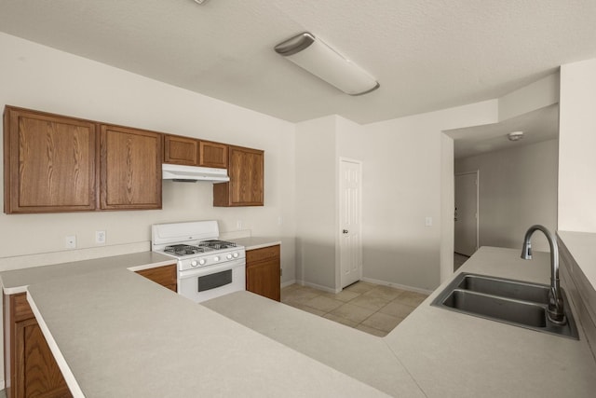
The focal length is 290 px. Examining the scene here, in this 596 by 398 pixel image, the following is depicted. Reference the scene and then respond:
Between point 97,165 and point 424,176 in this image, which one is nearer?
point 97,165

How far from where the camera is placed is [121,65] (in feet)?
8.91

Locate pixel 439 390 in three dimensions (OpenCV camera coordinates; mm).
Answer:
(396, 536, 806)

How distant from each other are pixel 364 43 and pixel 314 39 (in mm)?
439

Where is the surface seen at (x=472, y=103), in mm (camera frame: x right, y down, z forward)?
(2275, -1238, 3738)

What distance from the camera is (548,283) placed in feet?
5.68

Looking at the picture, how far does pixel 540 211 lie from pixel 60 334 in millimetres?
6242

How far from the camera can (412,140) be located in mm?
4305

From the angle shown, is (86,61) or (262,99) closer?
(86,61)

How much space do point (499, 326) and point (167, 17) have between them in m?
2.63

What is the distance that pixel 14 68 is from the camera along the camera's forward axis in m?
2.23

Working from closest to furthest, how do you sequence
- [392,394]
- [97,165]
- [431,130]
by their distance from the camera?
[392,394], [97,165], [431,130]

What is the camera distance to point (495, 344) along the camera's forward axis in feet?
3.50

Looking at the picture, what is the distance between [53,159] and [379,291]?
13.5 ft

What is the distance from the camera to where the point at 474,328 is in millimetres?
1190

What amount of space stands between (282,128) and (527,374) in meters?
4.14

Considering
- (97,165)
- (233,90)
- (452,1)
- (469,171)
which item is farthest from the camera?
(469,171)

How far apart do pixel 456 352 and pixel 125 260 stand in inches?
102

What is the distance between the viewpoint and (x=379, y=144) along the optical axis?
464 cm

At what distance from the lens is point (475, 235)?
6.38 meters

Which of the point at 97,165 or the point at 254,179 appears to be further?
the point at 254,179

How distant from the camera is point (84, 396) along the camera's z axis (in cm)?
62

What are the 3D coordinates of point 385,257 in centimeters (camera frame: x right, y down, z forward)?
(140, 94, 460)
